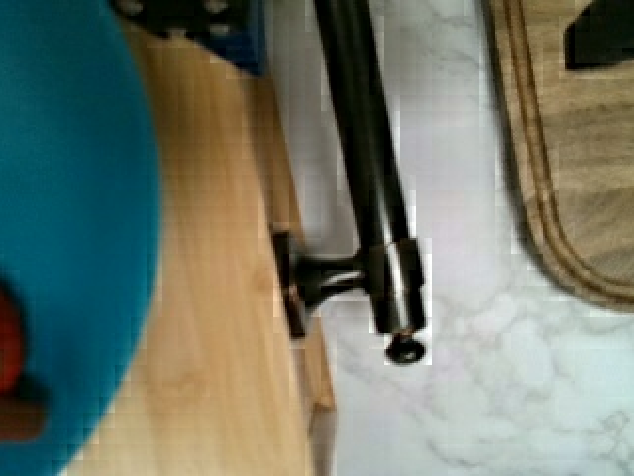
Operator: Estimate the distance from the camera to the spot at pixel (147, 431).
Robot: I'd say 8.2 inches.
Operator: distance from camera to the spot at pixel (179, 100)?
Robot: 8.0 inches.
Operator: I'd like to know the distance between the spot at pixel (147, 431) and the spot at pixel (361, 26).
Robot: My estimate is 6.7 inches.
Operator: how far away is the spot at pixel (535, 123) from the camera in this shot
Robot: Its depth is about 12.1 inches.
